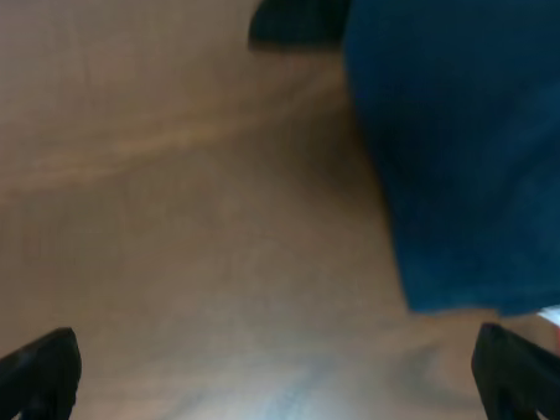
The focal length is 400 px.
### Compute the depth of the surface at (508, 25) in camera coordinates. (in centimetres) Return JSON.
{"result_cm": 25.8}

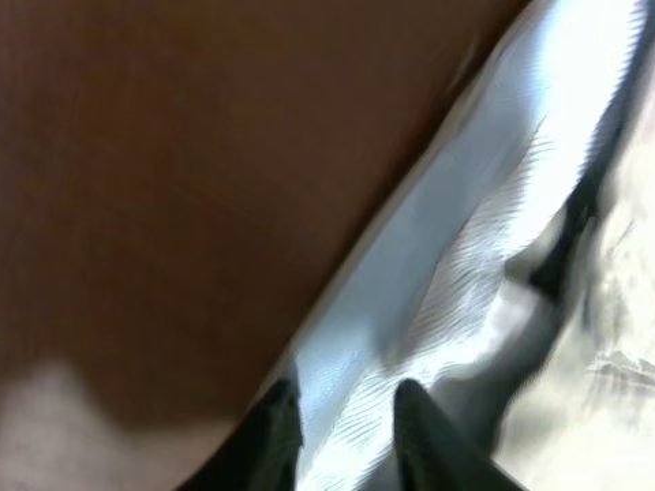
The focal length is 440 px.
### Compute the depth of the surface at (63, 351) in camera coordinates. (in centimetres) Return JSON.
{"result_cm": 7.5}

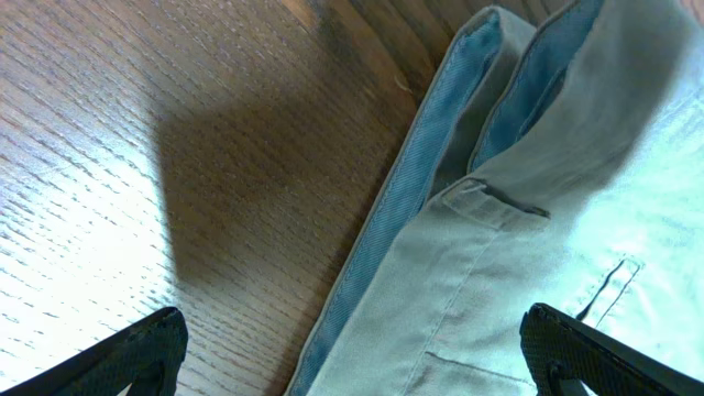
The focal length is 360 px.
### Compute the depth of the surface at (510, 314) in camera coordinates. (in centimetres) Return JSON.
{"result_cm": 17.4}

